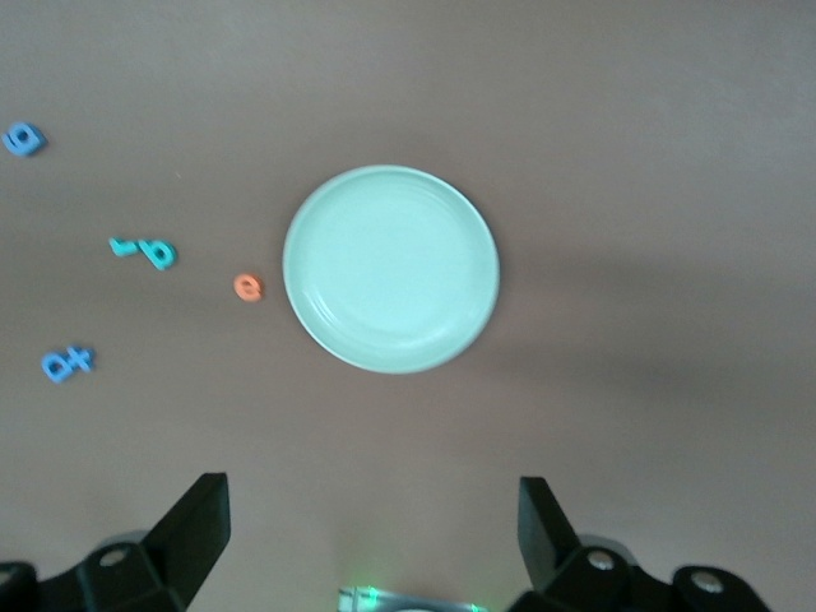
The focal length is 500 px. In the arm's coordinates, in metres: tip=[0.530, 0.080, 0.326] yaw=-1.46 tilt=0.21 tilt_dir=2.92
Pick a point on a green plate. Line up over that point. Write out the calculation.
Green plate: pixel (392, 260)
Where the gripper would land: (419, 264)
Error right in the image ~ -0.027 m
Error up in the image ~ 0.003 m
Image right, in the arm's axes = (cos(yaw), sin(yaw)) = (cos(-1.46), sin(-1.46)) = (0.111, -0.994)
Image up, in the arm's axes = (-sin(yaw), cos(yaw)) = (0.994, 0.111)
Move = error right * image right + error up * image up = -0.027 * (0.111, -0.994) + 0.003 * (0.994, 0.111) = (0.000, 0.027) m
New position = tip + move = (0.530, 0.080) + (0.000, 0.027) = (0.530, 0.107) m
Distance to move = sqrt(0.000**2 + 0.027**2) = 0.027 m
Already lined up (within 0.02 m)? 0.027 >= 0.02, so no
